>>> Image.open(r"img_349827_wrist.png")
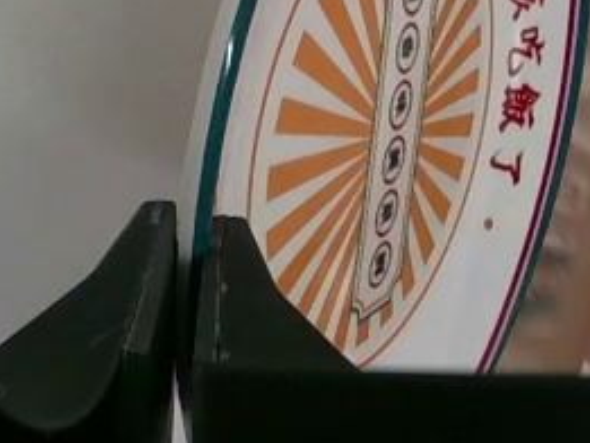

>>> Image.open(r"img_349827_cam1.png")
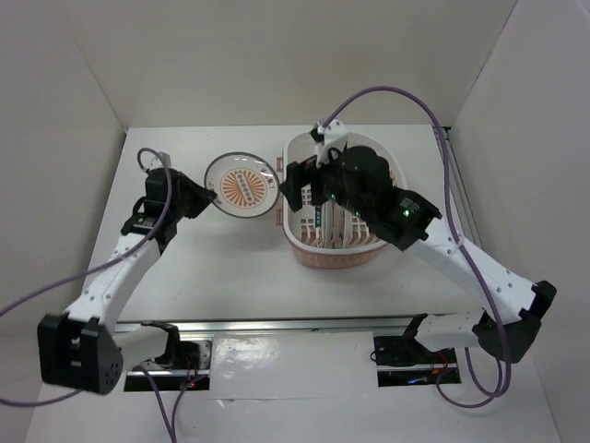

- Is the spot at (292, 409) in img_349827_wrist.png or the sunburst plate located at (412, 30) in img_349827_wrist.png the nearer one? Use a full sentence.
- Of the spot at (292, 409) in img_349827_wrist.png and the sunburst plate located at (412, 30) in img_349827_wrist.png, the one in front from the camera's view is the spot at (292, 409) in img_349827_wrist.png.
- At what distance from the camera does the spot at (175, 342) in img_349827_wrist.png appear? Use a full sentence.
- The spot at (175, 342) in img_349827_wrist.png appears at a camera distance of 12 cm.
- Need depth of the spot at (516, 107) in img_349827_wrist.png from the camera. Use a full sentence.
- The spot at (516, 107) in img_349827_wrist.png has a depth from the camera of 27 cm.
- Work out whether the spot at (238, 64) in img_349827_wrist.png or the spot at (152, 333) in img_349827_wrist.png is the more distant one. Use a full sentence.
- As for the spot at (238, 64) in img_349827_wrist.png and the spot at (152, 333) in img_349827_wrist.png, the farther away is the spot at (238, 64) in img_349827_wrist.png.
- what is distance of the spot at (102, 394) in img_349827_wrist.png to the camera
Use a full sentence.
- Relative to the camera, the spot at (102, 394) in img_349827_wrist.png sits at a depth of 7 cm.
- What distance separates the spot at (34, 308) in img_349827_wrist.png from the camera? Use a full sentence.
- The camera is separated from the spot at (34, 308) in img_349827_wrist.png by 32 cm.
